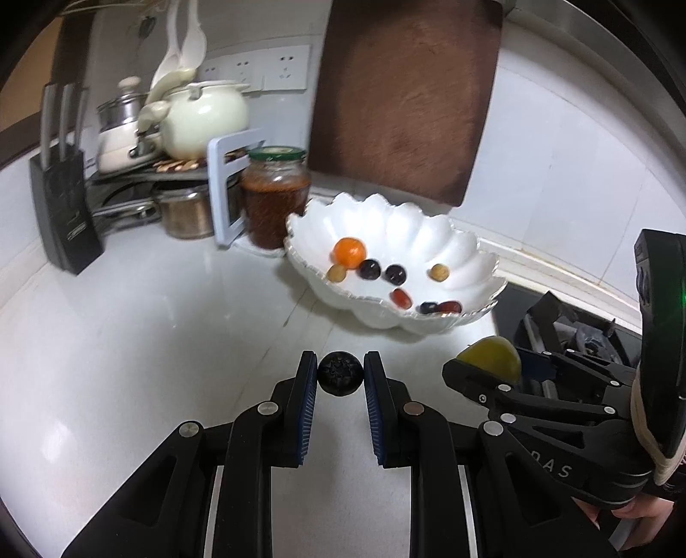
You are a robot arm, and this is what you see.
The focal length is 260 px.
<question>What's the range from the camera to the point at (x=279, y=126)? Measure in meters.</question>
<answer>0.406 m.</answer>
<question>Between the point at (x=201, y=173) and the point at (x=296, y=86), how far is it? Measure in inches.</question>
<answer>9.0 in.</answer>
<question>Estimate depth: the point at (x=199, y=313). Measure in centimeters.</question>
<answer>27.3 cm.</answer>
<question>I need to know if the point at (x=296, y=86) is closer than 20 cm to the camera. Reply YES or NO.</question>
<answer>NO.</answer>
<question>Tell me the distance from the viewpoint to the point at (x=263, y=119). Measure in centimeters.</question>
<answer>40.3 cm.</answer>
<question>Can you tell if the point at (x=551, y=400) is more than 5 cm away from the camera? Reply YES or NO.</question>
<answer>YES.</answer>
